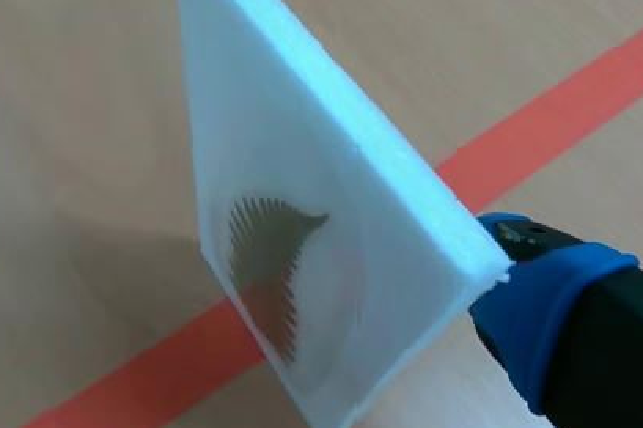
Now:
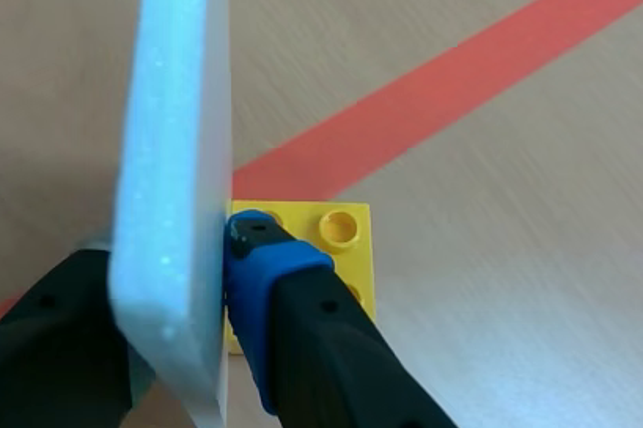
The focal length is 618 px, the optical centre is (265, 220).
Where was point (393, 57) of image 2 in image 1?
[443, 131]
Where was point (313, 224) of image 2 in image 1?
hidden
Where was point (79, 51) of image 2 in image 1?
[156, 142]
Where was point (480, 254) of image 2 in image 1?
hidden
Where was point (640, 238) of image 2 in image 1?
out of view
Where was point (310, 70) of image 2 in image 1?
hidden
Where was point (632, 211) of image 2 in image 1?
out of view
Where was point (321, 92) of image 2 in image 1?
hidden
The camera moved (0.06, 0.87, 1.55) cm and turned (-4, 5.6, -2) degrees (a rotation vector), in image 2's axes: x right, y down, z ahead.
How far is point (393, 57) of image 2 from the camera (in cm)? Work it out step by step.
Match in image 1: (443, 131)
Lens distortion: small
Corrected for the turn = (443, 131) rotated by (4, -5.6, 2) degrees = (385, 94)
Disparity in y = 94 - 57 = 37 px
Pixels from centre = 94 - 220 = -126 px
Depth = (focal length * move down - pixels from centre * move ahead) / disparity = (618 * 0.87 - (-126) * 1.55) / 37 = (537.66 - (-195.3)) / 37 = 732.96 / 37 = 19.8 cm
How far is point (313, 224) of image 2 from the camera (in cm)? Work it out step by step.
Match in image 1: hidden, so can't triangulate
Depth by eye ≈ 14.1 cm
